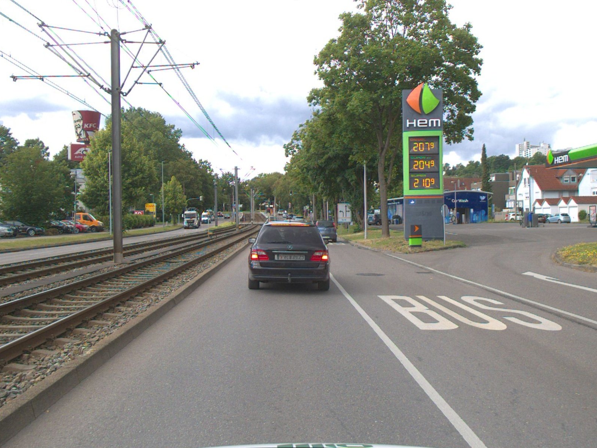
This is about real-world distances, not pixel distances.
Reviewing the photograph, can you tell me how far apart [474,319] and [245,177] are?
6401 cm

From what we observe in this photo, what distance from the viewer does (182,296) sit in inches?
438

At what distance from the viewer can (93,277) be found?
15.2 meters

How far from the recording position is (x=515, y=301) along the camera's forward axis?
11.6 metres

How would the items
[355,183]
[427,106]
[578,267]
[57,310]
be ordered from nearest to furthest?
[57,310] < [578,267] < [427,106] < [355,183]

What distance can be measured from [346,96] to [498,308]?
2507 cm

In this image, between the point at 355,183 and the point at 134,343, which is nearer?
the point at 134,343

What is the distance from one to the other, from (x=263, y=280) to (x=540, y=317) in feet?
17.8

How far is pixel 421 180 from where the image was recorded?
31361 millimetres

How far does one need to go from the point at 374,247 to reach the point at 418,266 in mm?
11116

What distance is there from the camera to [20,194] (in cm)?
5507

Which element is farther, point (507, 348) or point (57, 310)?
point (57, 310)

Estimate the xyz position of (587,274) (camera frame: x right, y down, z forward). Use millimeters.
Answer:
(7624, 1270, 15970)

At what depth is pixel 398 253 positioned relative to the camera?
2752 cm

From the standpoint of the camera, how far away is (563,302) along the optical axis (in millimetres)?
11250

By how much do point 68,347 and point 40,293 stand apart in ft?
18.5

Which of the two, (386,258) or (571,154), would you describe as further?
(571,154)

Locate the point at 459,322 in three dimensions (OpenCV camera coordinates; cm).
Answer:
(245, 142, 919)

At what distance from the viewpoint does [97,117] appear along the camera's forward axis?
7593cm

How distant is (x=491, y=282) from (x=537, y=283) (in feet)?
3.74

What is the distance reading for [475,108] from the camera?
35859 millimetres

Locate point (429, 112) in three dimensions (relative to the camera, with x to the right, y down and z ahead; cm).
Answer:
(677, -549, 3121)

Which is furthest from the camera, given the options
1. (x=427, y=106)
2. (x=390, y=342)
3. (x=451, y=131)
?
(x=451, y=131)
